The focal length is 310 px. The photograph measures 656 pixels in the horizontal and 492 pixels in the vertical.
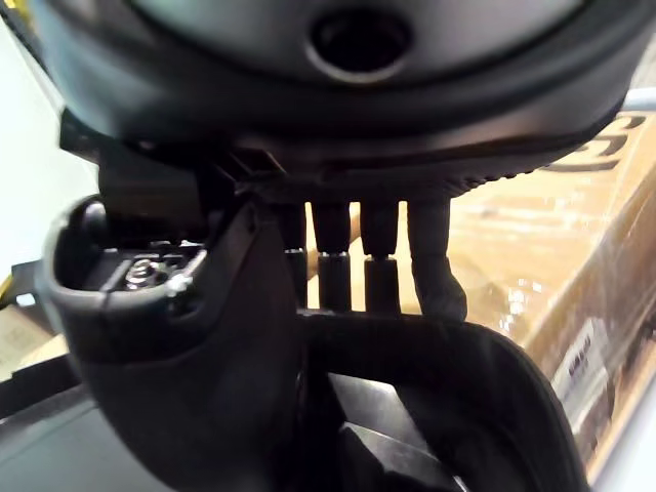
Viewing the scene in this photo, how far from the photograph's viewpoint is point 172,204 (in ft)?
0.173

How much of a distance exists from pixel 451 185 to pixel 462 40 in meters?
0.036

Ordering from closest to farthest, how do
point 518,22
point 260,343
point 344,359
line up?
point 518,22, point 260,343, point 344,359

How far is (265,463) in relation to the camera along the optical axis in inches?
2.56

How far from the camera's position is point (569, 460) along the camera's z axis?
0.068m

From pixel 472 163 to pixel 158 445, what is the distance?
0.077 meters

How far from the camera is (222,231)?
0.054m

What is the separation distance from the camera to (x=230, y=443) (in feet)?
0.188

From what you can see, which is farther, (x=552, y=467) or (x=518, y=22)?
(x=552, y=467)

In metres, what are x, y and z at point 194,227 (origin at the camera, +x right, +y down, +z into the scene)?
(-0.024, -0.004, 0.054)

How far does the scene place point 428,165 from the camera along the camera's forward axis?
64 mm

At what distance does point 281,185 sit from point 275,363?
0.038 m

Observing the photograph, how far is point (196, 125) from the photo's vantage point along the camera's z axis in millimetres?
50

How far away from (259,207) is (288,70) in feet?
0.093

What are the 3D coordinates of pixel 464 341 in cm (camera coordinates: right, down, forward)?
(3.3, 2.3, 7.9)

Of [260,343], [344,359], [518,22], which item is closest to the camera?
[518,22]

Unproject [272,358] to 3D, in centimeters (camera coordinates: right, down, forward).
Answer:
(-1.3, 2.2, 6.3)

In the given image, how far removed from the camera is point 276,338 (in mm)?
65

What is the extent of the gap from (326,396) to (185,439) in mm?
34

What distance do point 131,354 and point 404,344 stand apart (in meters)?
0.062

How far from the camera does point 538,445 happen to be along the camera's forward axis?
0.071 meters

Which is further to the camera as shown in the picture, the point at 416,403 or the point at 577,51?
the point at 416,403

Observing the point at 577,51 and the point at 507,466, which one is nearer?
the point at 577,51
